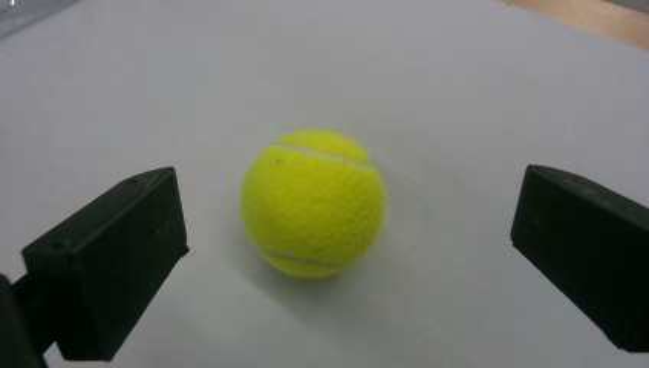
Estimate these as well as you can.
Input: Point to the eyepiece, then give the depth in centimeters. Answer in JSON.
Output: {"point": null, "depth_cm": null}
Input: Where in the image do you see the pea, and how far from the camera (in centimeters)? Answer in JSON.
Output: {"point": null, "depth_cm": null}
Input: Find the distance between the tennis ball and the camera. (Unit: centimeters) Answer in JSON.
Output: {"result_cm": 13}
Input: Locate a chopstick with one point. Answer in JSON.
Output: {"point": null}
Input: In the actual world, pixel (317, 170) is how far from pixel (271, 134) (centimeters)? Answer in JSON.
Output: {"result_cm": 10}
